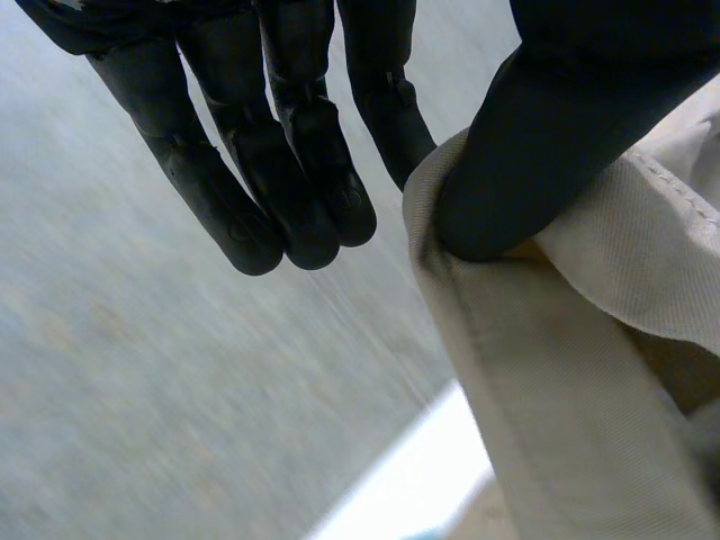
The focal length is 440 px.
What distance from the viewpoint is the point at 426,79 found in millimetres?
723

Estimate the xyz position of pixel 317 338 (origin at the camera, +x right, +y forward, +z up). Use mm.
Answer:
(-62, 637, -93)

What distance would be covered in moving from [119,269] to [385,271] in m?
0.36

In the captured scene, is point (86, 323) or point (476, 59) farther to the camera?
point (476, 59)

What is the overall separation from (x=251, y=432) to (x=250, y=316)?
0.16 meters

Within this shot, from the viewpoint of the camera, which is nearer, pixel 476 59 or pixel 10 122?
pixel 10 122

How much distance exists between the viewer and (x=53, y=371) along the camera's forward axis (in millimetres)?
529

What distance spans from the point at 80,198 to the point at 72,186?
0.68 inches

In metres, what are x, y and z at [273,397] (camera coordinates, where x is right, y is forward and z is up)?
(-0.121, 0.615, -0.173)

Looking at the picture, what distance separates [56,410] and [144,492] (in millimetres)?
150

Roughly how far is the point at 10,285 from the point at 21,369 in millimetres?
101

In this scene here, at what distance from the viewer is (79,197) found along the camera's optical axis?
1.777 ft

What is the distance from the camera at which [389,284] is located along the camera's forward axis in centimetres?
67.5

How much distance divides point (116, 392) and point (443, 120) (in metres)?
0.63

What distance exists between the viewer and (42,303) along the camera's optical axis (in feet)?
1.73

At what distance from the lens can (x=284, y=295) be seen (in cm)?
62.2

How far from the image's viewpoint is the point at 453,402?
2.194 ft

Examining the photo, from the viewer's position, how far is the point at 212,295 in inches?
23.27

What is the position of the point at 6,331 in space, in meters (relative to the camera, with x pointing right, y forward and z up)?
(-0.417, 0.514, -0.068)

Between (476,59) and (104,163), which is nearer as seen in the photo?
(104,163)

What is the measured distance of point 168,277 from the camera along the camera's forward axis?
57.4 centimetres
